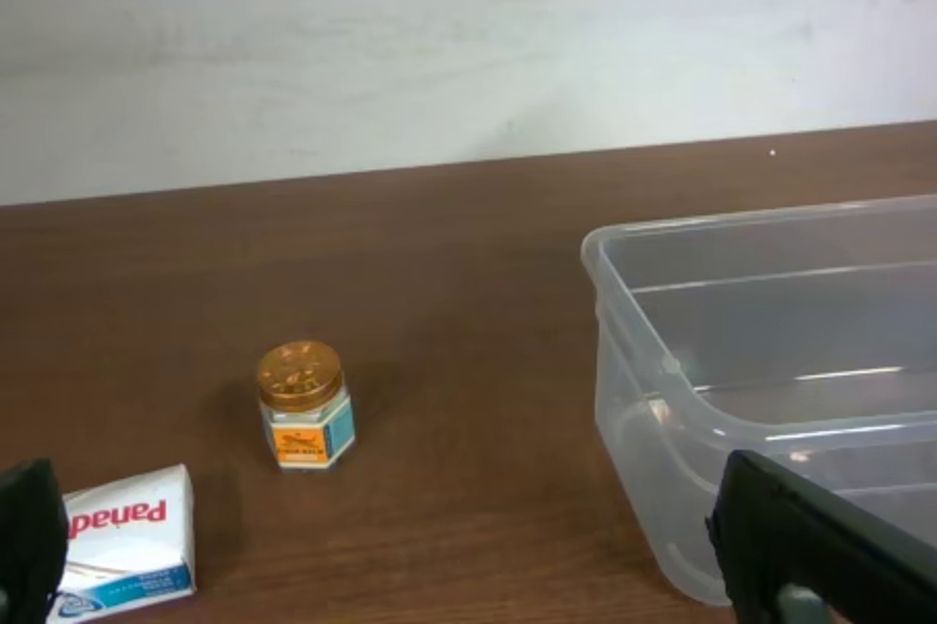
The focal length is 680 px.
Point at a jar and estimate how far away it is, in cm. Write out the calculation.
Location: (299, 372)
Endpoints: (294, 342), (317, 469)
Span in the image = sqrt((317 - 294)^2 + (469 - 342)^2) = 129 px
Physical span: about 5.9 cm
Depth = focal length * physical span / span in the image = 680 * 5.9 / 129 = 31.1 cm
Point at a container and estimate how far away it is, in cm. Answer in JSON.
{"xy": [830, 334], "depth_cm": 32.5}
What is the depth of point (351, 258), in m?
0.487
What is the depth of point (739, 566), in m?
0.089
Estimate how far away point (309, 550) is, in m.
0.279
